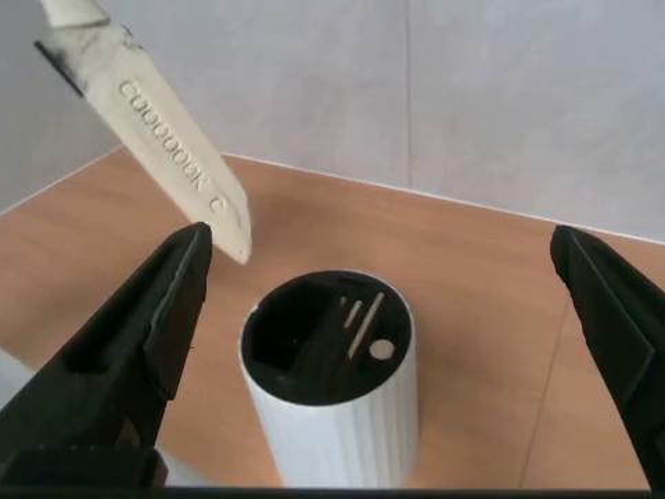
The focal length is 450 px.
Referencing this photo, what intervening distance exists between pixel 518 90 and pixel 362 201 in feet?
1.069

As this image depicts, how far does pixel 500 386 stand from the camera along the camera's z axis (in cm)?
52.0

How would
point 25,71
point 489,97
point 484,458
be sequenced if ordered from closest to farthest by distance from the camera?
point 484,458, point 489,97, point 25,71

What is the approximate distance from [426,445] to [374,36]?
0.577 meters

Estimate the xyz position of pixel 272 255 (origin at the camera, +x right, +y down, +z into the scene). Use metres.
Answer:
(-0.098, 0.010, 0.755)

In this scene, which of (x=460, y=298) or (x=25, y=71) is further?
(x=25, y=71)

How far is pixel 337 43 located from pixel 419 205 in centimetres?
30.4

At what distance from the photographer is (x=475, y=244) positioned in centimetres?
71.0

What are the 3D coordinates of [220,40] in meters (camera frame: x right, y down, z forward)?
(-0.204, -0.385, 0.841)

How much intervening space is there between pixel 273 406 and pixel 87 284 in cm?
56.1

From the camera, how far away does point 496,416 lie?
49.3 cm

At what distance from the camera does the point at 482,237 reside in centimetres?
71.9

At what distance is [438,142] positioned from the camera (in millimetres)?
750

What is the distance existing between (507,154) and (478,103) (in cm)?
9.4

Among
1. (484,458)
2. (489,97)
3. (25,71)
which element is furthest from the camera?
(25,71)

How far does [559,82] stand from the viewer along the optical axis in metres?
0.604

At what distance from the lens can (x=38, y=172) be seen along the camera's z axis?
3.268ft

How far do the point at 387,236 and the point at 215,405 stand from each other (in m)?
0.373

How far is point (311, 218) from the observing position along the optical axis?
821 mm

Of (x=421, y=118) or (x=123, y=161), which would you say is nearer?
(x=421, y=118)

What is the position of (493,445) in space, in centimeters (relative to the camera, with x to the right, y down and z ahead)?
(17.0, 20.6, 46.9)

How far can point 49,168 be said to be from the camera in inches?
39.81

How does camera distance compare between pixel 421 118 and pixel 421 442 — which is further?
pixel 421 118
